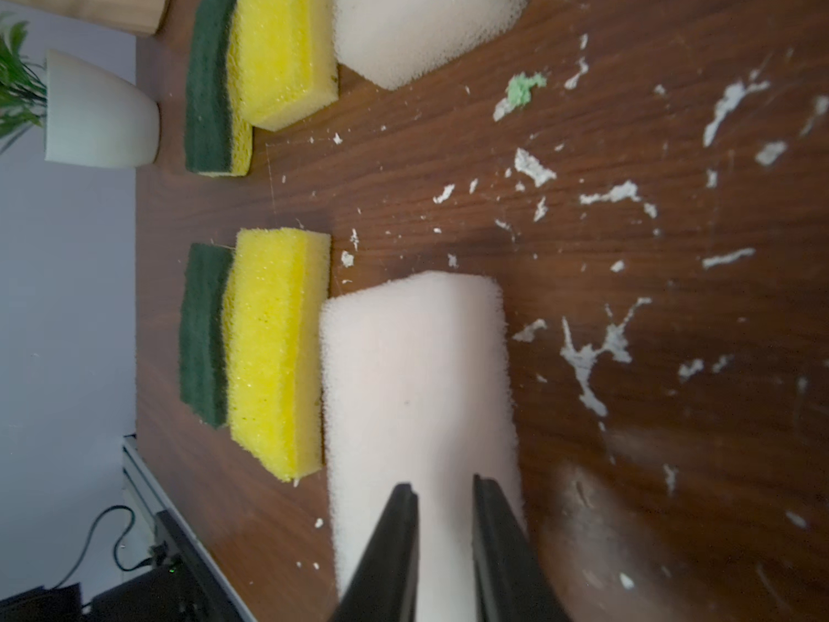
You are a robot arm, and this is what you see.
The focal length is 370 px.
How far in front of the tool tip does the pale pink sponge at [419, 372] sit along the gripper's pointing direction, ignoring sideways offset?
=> 2.4 centimetres
